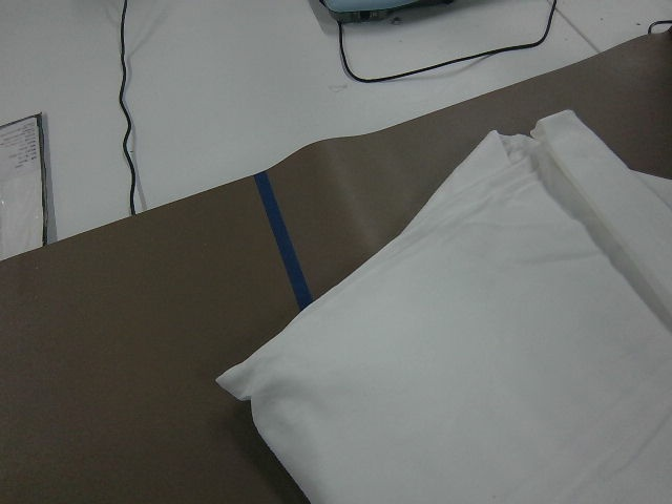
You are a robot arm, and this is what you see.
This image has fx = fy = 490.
**Question:** What distance is the point at <448, 297> from the camera at? [meters]
**Answer:** approx. 0.318m

**Question:** What distance is the point at <485, 267> from the camera at? [meters]
**Answer:** approx. 0.325m

**Question:** What distance is the point at <381, 335> from the camera at? [meters]
**Answer:** approx. 0.310m

**Question:** What distance is the point at <123, 312> from the camera at? [meters]
**Answer:** approx. 0.338m

**Question:** What distance is the point at <620, 101> from the camera at? [meters]
**Answer:** approx. 0.383m

**Question:** What distance is the point at <417, 330> from the camera at? [meters]
**Answer:** approx. 0.309m

**Question:** distance camera the point at <132, 482>
[meters]
**Answer:** approx. 0.283m

